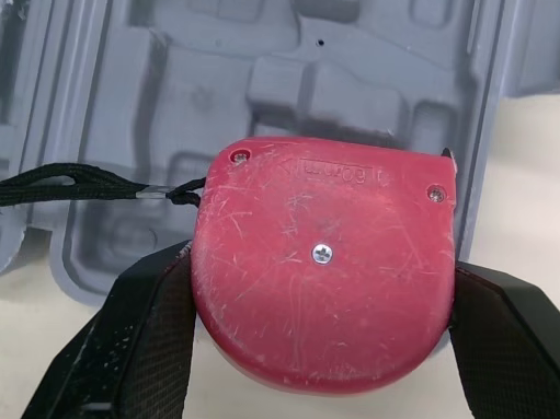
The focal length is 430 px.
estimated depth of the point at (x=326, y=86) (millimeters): 130
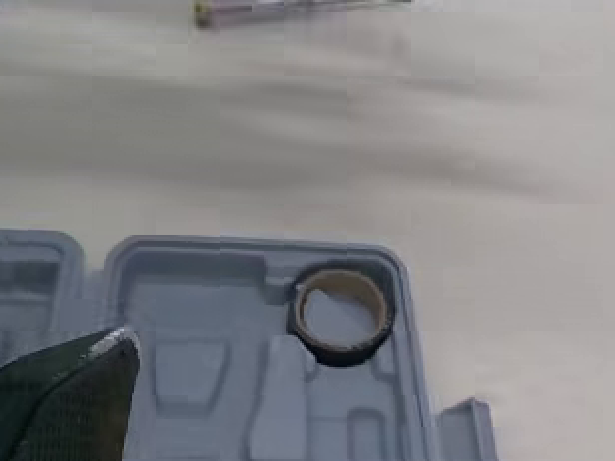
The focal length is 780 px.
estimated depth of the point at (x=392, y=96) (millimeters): 417
